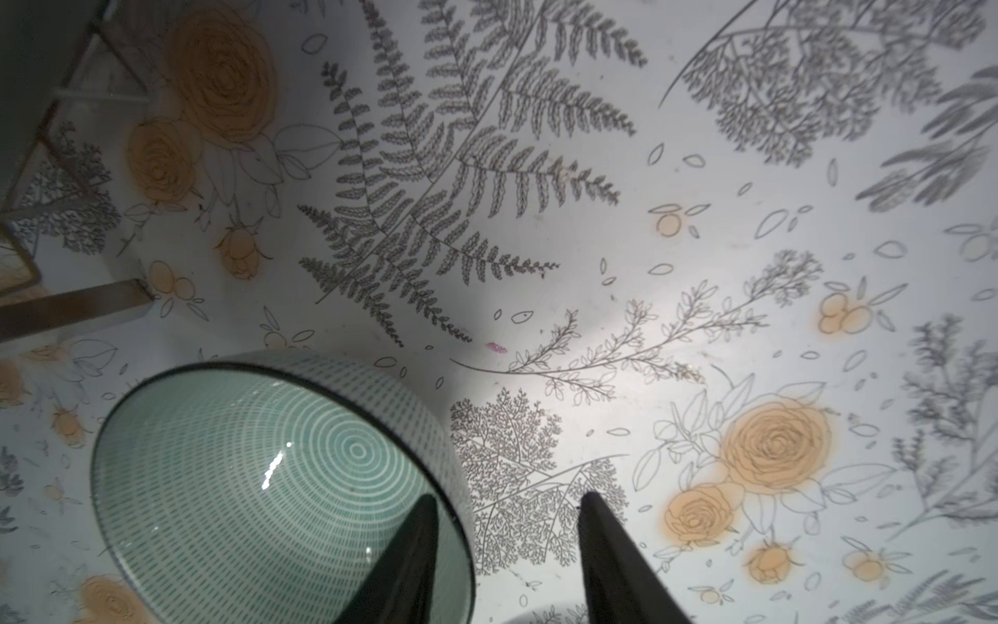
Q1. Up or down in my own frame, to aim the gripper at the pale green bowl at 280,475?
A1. Down

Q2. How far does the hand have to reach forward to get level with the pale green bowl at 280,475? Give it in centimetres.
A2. Around 3.8 cm

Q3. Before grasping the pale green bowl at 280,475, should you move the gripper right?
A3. No

